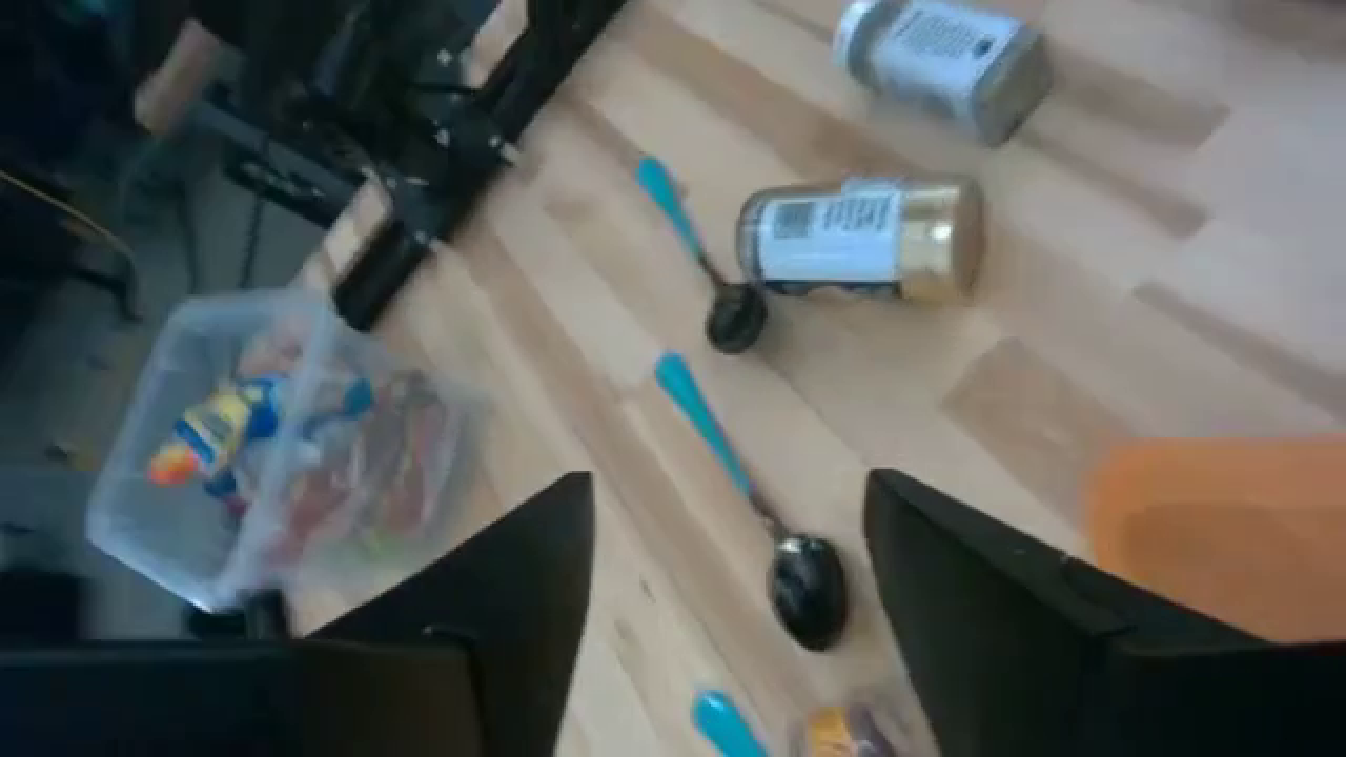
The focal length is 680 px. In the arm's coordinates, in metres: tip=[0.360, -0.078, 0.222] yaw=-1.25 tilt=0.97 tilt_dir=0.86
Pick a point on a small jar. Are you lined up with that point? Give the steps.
Small jar: pixel (875, 238)
Going straight down, the gripper lands at: (1047, 622)
Gap right in the picture ≈ -0.024 m
Gap up in the picture ≈ 0.163 m
Picture right, in the arm's axes = (cos(yaw), sin(yaw)) = (cos(-1.25), sin(-1.25)) = (0.315, -0.949)
Picture up, in the arm's axes = (-sin(yaw), cos(yaw)) = (0.949, 0.315)
Move = gap right · picture right + gap up · picture up = -0.024 · (0.315, -0.949) + 0.163 · (0.949, 0.315) = (0.147, 0.074) m
New position = tip + move = (0.360, -0.078) + (0.147, 0.074) = (0.507, -0.004) m
Distance to move = √(0.147² + 0.074²) = 0.165 m
Lined up (within 0.02 m)? 0.165 ≥ 0.02, so no
